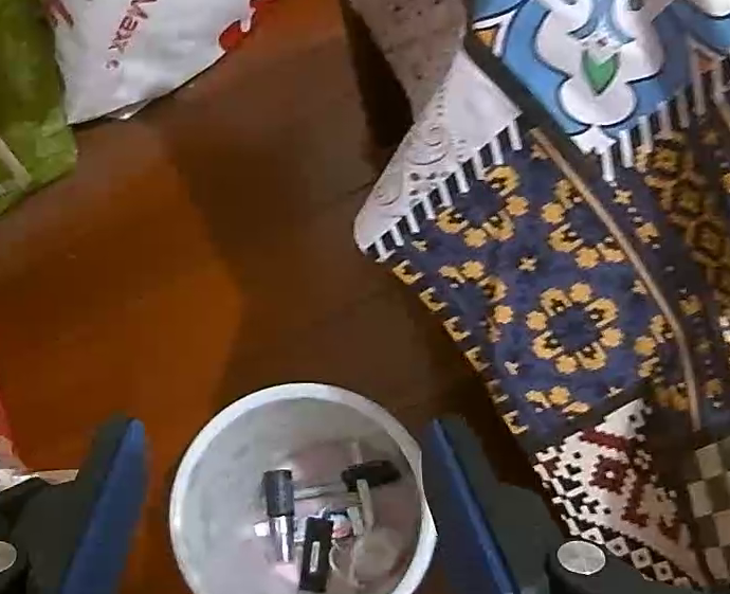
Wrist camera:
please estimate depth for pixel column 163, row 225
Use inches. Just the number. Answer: 28.9
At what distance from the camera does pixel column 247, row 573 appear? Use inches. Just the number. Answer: 20.1
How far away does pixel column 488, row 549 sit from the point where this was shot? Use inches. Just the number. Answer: 3.3
